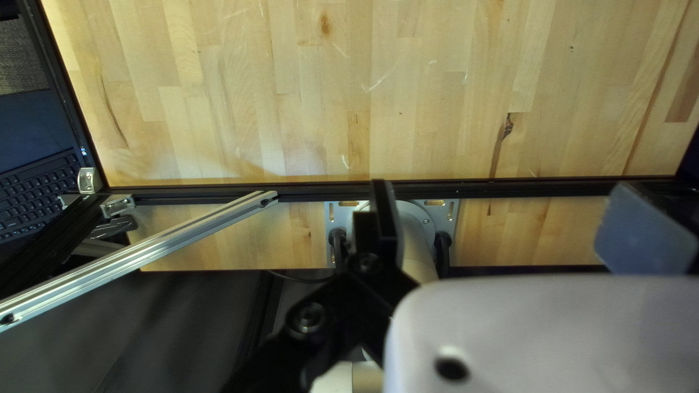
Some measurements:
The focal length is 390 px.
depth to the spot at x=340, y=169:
50.9 centimetres
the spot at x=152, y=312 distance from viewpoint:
62.3 centimetres
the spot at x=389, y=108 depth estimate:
46.6 centimetres
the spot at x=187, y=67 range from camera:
44.4 centimetres
